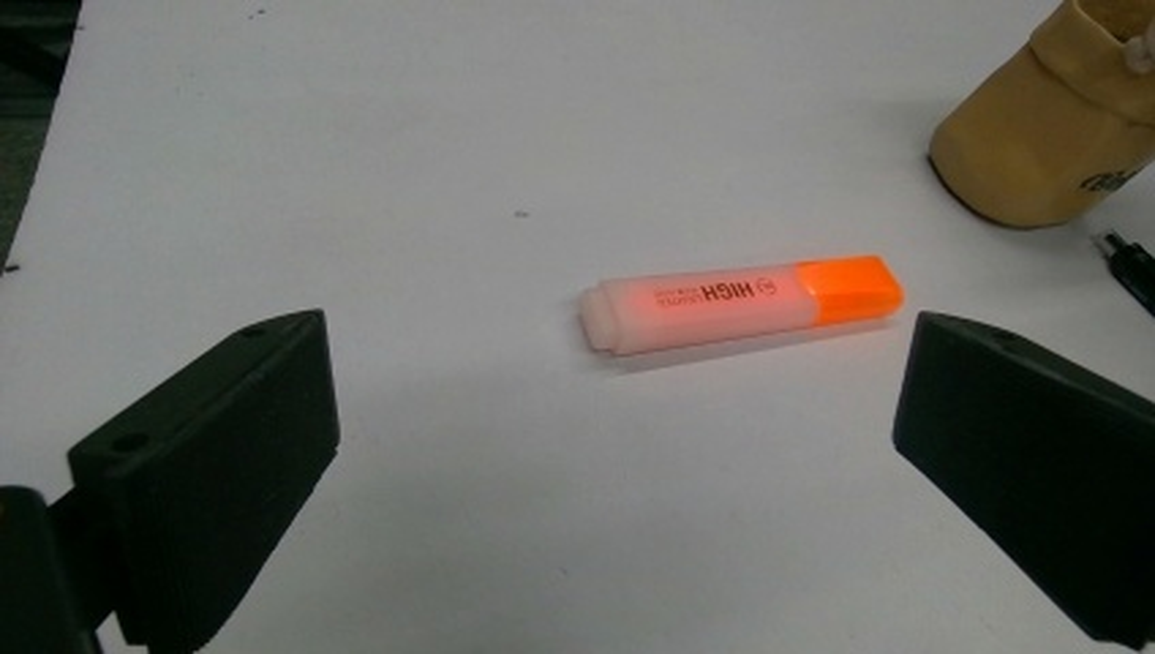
Question: In the real world, how wide is the orange highlighter near (x=742, y=301)? No need to be exact. Reply in plain English.
Answer: The real width of the orange highlighter near (x=742, y=301) is roughly 2 centimetres.

Question: The black pen near (x=1129, y=268) and the orange highlighter near (x=742, y=301): distance? No need to be exact. Reply in plain English.
Answer: The actual distance between the black pen near (x=1129, y=268) and the orange highlighter near (x=742, y=301) is close to 20 centimetres.

